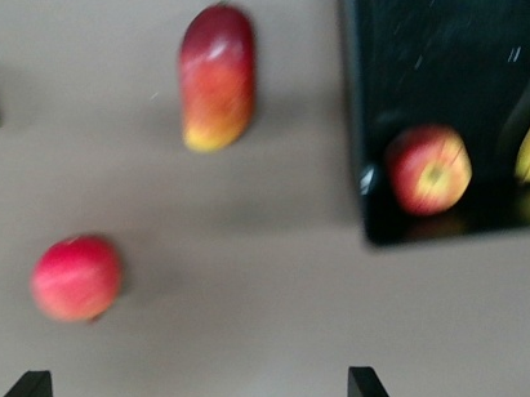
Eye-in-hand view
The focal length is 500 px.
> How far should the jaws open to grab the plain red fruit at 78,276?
Best guess: 8 centimetres.
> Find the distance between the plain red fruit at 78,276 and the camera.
The plain red fruit at 78,276 sits about 46 centimetres away.
